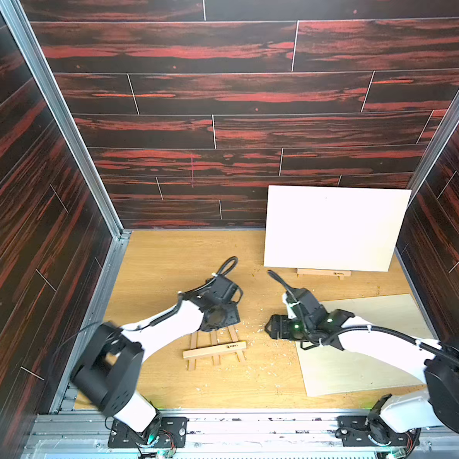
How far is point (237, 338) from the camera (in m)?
0.90
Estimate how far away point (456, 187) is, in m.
0.87
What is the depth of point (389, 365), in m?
0.53
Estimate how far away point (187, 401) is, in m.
0.80
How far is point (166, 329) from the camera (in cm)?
52.4
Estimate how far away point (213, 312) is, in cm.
64.9
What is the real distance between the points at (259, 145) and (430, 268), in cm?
73.0
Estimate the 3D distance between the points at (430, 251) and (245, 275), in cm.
65.3
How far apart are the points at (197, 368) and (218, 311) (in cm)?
28.8
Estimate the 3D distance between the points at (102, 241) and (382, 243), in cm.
106.7
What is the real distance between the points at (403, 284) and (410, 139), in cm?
50.6
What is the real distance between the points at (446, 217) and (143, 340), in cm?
96.5
